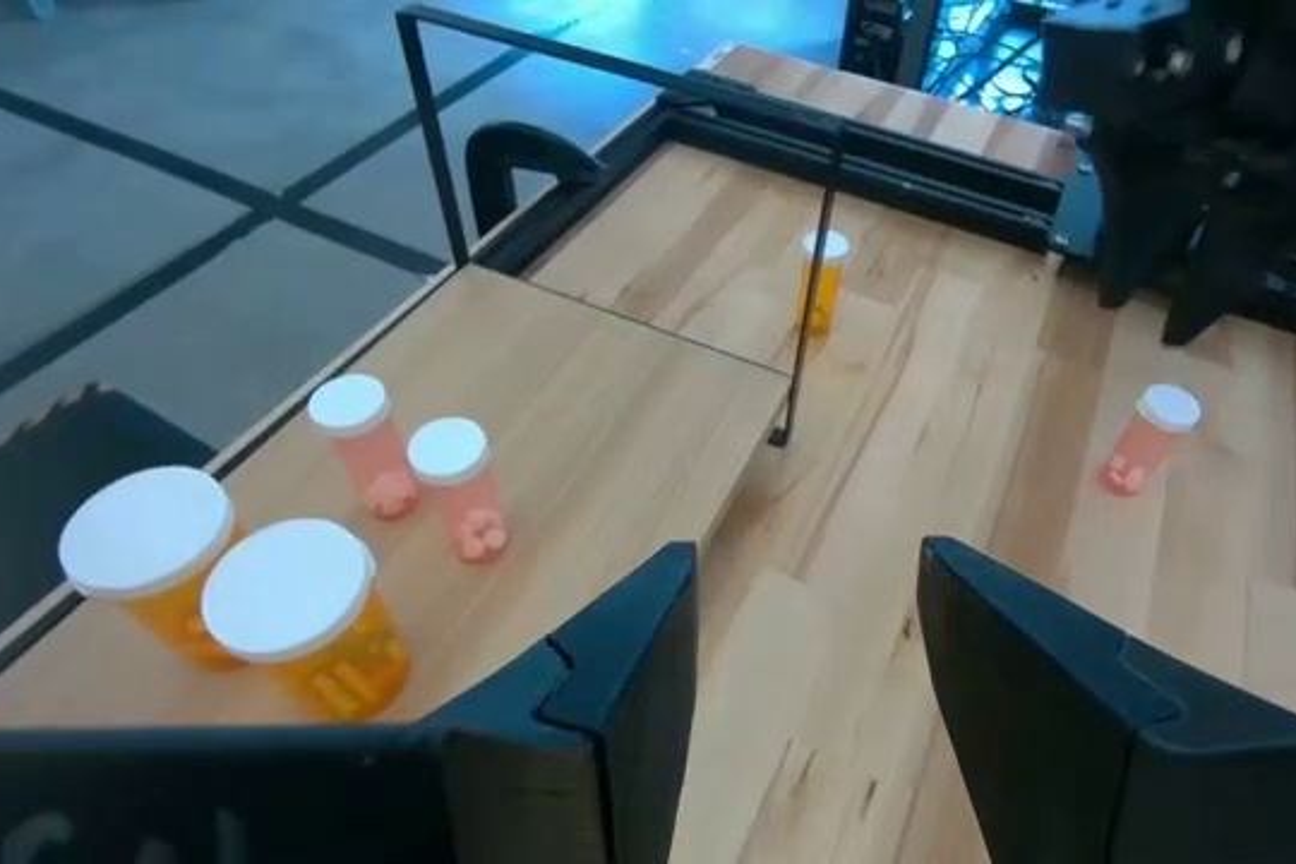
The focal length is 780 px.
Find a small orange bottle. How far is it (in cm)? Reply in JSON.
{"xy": [1170, 411], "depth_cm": 37.2}
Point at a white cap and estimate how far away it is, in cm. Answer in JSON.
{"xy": [150, 529], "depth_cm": 23.6}
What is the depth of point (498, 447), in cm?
35.0
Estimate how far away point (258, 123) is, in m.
2.141
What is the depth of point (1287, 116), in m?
0.272
